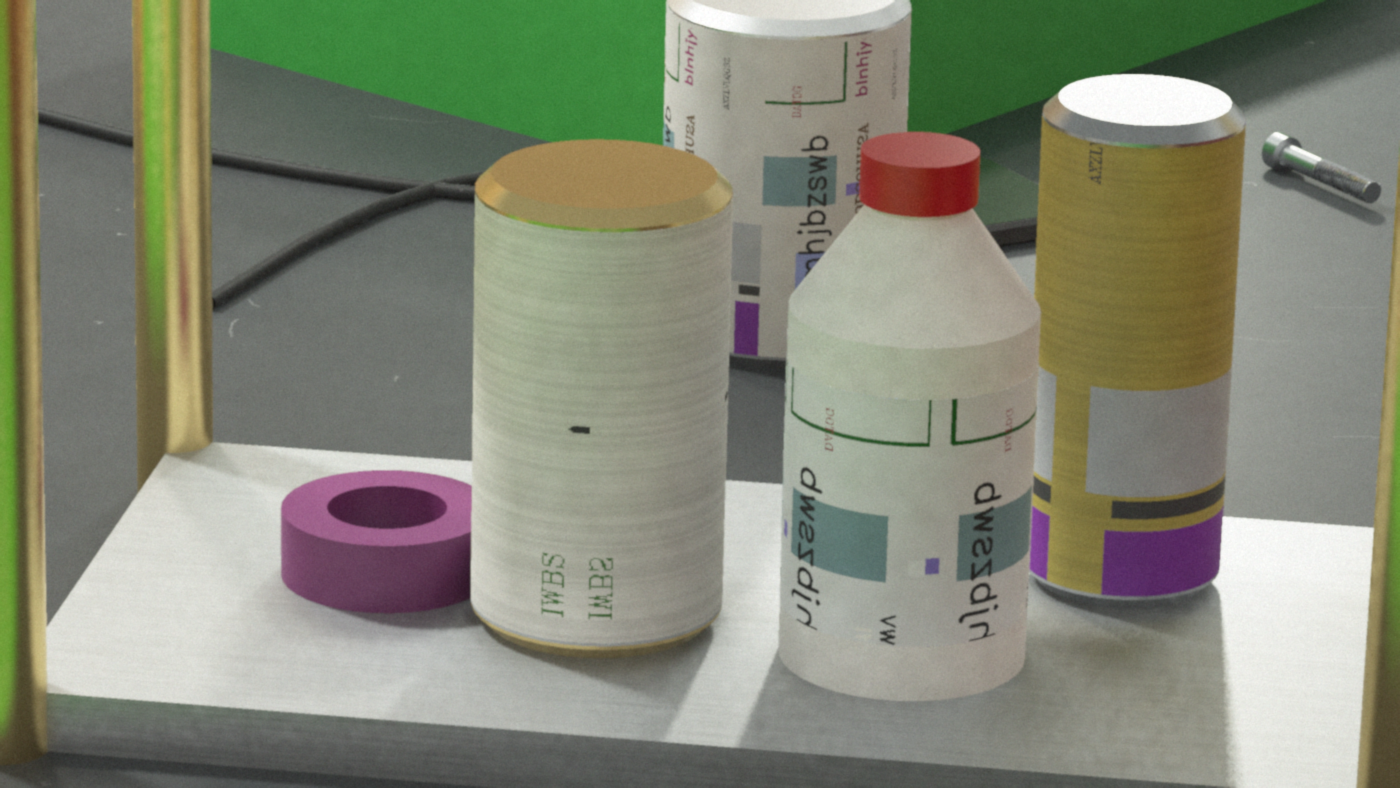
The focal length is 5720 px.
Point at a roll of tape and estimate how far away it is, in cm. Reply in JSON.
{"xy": [378, 541], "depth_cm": 149.9}
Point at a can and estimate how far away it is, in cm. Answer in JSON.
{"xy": [600, 396], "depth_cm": 144.8}
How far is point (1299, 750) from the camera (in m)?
1.431
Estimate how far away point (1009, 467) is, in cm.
144.6
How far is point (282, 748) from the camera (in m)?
1.443
